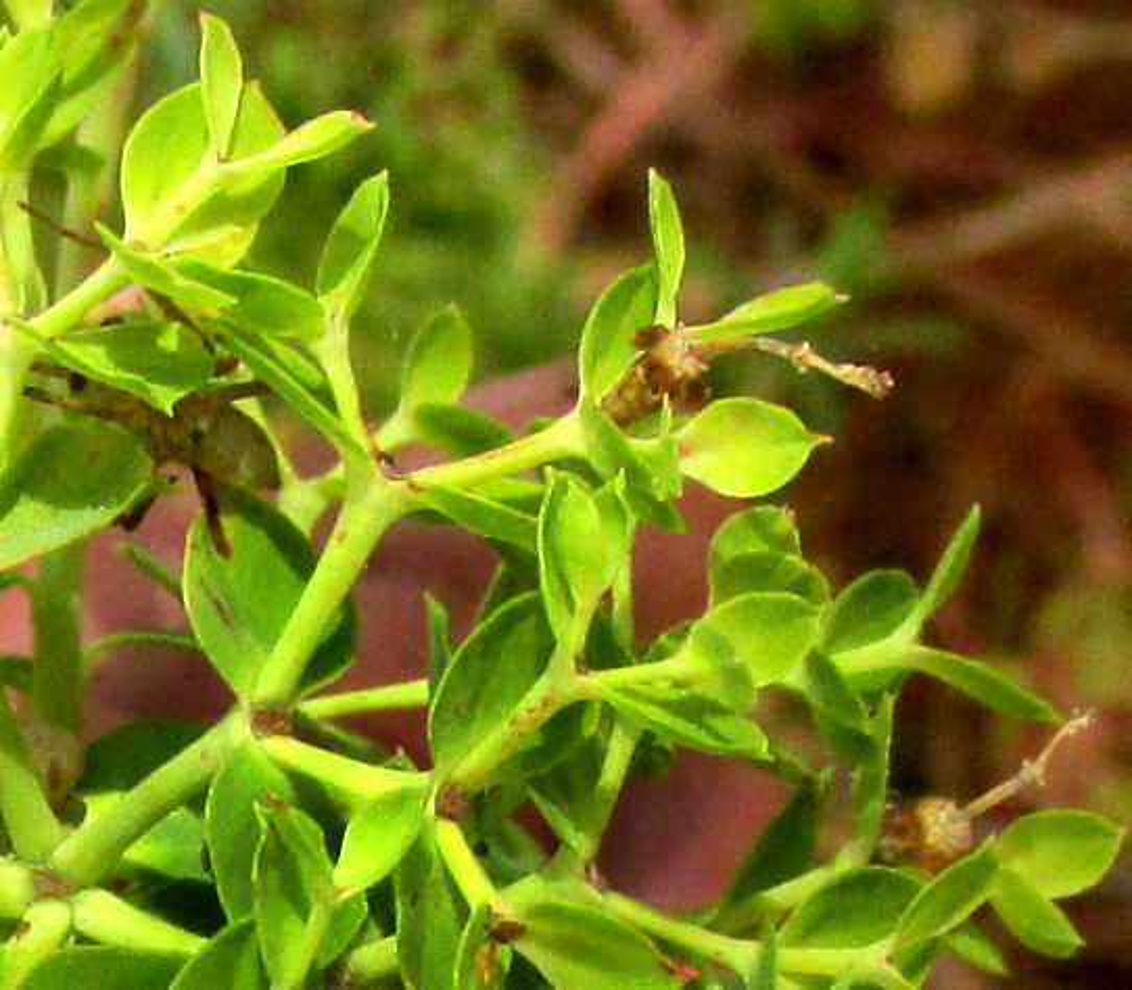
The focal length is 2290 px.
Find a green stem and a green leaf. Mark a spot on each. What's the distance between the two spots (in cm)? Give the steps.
Green stem: at (738, 947), depth ≈ 7.9 cm
Green leaf: at (255, 592), depth ≈ 8.1 cm
Gap in the image plane ≈ 2.1 cm
Depth gap = 8.1 − 7.9 = 0.2 cm
Total distance = √(gap in the image plane² + depth gap²) = √(2.1² + 0.2²) = 2.1 cm
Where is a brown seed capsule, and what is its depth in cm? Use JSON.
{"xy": [926, 834], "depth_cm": 8.6}
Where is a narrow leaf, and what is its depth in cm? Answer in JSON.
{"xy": [665, 247], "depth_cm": 7.6}
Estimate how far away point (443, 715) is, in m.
0.076
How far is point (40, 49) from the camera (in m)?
0.075
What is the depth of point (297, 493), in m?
0.088
